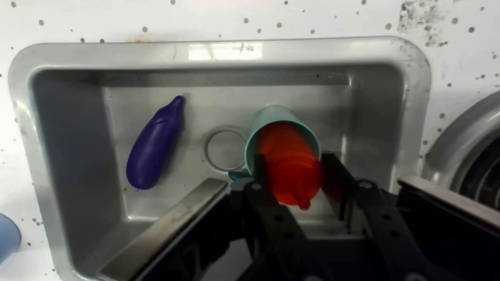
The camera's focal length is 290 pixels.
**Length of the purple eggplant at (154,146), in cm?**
8.8

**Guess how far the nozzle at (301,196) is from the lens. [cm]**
15.4

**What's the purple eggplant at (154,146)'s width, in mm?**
31

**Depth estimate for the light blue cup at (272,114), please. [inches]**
8.3

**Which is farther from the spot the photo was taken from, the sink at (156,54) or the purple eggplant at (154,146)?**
purple eggplant

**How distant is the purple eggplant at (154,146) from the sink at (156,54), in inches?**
3.8

